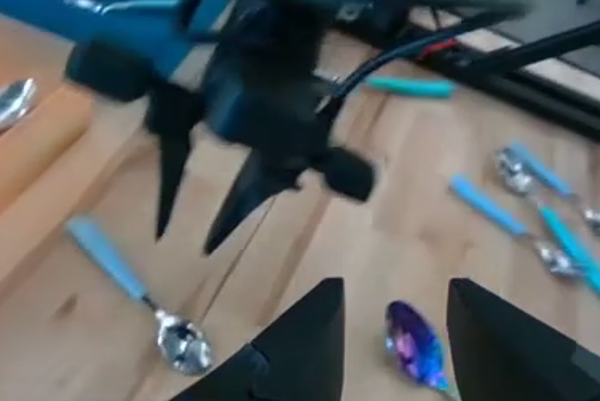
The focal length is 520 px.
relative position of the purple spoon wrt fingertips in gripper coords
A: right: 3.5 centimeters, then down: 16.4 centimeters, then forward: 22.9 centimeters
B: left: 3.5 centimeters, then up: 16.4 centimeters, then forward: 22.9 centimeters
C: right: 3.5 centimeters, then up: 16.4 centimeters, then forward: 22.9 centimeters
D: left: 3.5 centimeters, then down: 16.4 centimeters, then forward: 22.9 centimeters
A
